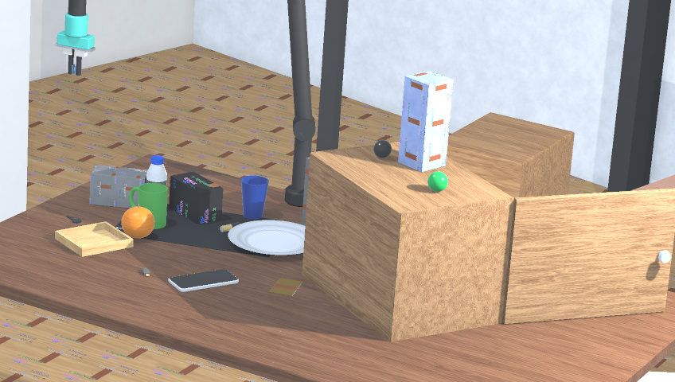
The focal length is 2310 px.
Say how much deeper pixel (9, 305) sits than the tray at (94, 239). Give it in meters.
Around 1.78 m
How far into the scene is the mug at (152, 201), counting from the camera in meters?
Around 5.26 m
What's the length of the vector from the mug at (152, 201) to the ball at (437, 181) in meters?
Around 0.79 m
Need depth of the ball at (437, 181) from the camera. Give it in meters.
Around 4.79 m
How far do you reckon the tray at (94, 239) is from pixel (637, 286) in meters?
Around 1.22 m
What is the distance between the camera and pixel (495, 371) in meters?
Around 4.68 m
